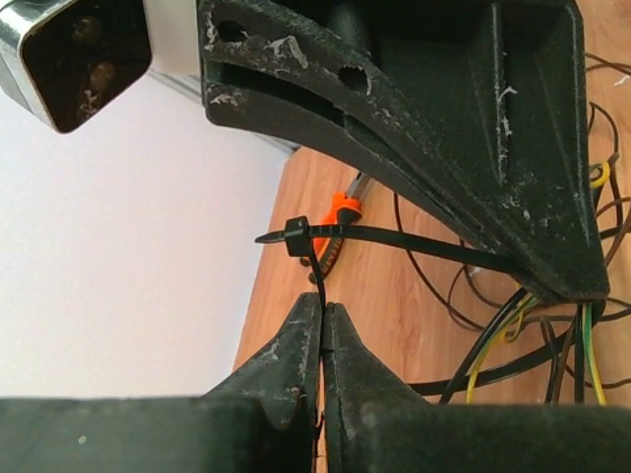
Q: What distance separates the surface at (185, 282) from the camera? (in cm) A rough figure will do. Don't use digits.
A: sixty-nine centimetres
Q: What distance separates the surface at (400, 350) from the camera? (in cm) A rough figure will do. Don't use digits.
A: thirty-eight centimetres
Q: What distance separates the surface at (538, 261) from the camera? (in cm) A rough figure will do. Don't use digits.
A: thirteen centimetres
